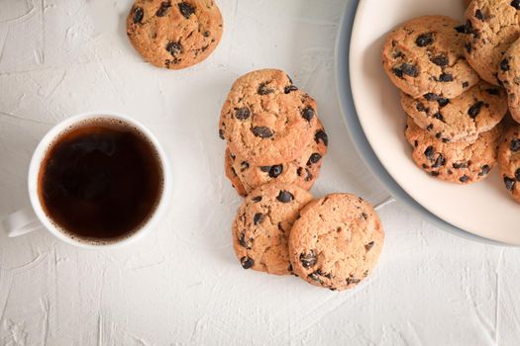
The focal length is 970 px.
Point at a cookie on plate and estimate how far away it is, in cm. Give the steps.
Pixel: (459, 113)
Opposite edges: (406, 113), (506, 108)
Size in pixels = sqrt((506 - 406)**2 + (113 - 108)**2) = 100 px
Real size ~ 6.1 cm
Depth = focal length * real size / size in pixels = 970 * 6.1 / 100 = 59.2 cm
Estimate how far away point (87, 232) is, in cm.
63.2
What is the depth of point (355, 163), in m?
0.654
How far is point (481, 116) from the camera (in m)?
0.588
